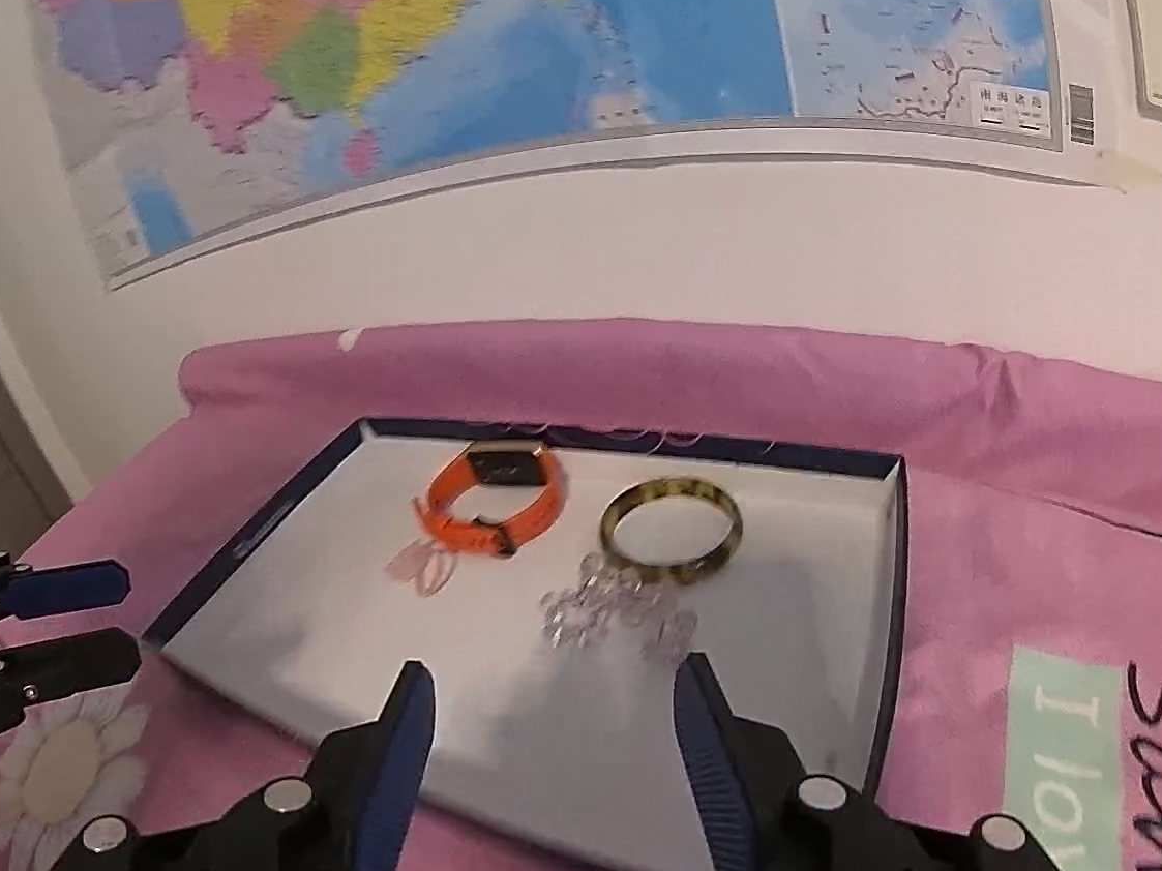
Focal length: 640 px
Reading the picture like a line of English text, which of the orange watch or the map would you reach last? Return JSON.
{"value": "the orange watch"}
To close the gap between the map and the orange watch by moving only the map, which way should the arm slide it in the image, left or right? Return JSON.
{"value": "right"}
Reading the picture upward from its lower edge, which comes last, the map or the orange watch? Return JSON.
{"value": "the map"}
